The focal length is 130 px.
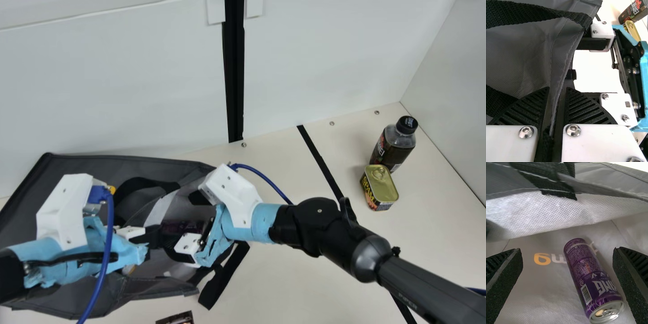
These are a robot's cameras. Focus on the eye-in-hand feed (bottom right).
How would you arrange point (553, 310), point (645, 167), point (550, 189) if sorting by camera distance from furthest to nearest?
point (645, 167) → point (553, 310) → point (550, 189)

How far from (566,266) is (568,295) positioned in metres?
0.071

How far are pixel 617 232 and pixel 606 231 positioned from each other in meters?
0.027

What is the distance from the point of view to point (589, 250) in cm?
25.3

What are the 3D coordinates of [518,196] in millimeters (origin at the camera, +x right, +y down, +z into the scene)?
(-36, -35, 103)

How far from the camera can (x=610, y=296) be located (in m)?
0.168

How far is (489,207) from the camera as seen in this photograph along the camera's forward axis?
0.104m

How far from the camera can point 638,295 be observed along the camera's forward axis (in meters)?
0.067

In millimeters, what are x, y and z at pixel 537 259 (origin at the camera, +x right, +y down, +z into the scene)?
(-61, 34, 284)

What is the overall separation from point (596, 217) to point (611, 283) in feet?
0.402

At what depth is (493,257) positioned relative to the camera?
0.098 m

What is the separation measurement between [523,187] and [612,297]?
159 mm

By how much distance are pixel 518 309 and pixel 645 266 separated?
0.173 m

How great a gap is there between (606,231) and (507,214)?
265 mm

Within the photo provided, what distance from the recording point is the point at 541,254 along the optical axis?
0.295 m

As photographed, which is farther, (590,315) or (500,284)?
(590,315)

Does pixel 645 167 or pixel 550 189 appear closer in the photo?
pixel 550 189

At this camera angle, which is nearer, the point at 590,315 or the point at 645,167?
the point at 590,315

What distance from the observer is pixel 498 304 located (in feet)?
0.262

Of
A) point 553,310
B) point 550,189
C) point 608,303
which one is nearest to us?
point 550,189

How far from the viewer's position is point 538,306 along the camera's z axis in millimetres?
191

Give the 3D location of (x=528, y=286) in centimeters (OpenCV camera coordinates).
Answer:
(-6.3, 7.1, 22.1)

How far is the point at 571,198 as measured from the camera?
0.326ft
